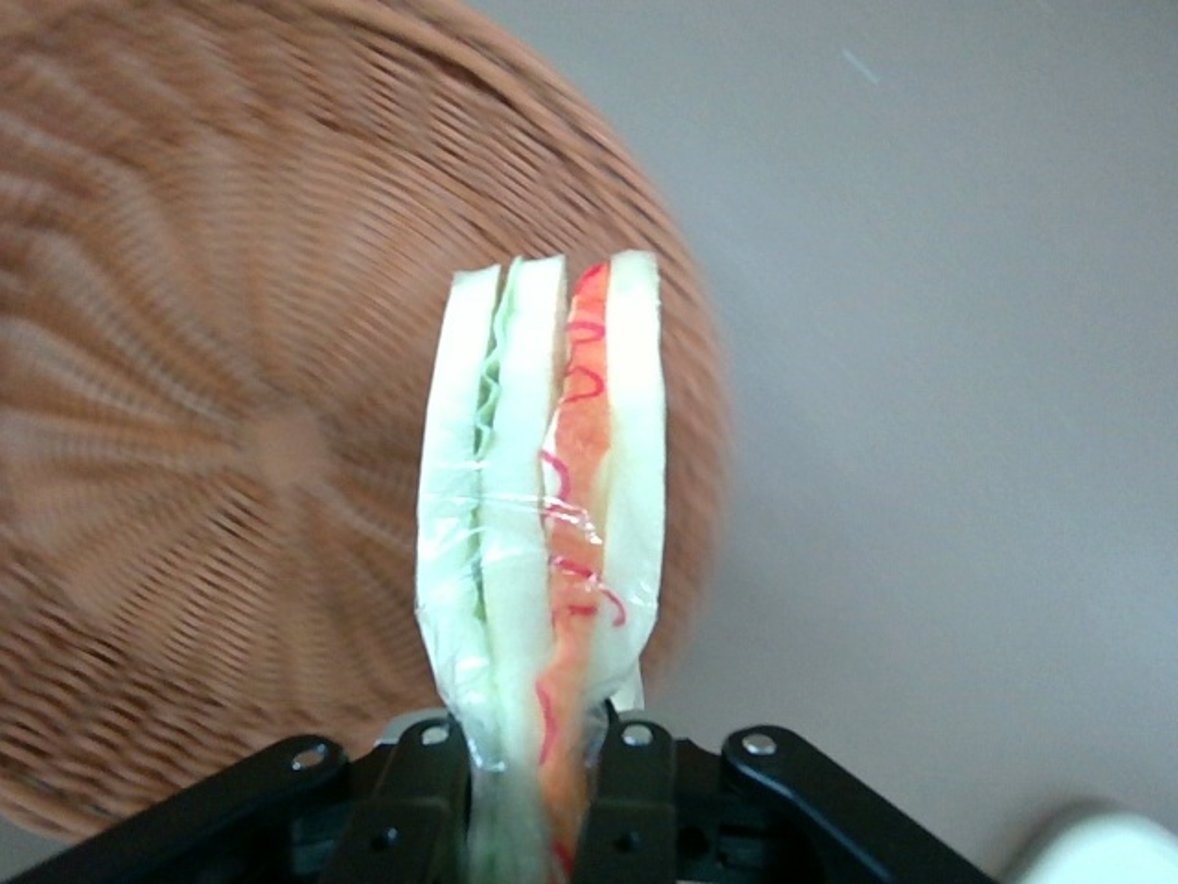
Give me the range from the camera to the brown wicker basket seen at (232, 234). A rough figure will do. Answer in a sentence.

The brown wicker basket seen at (232, 234) sits about 25 centimeters away.

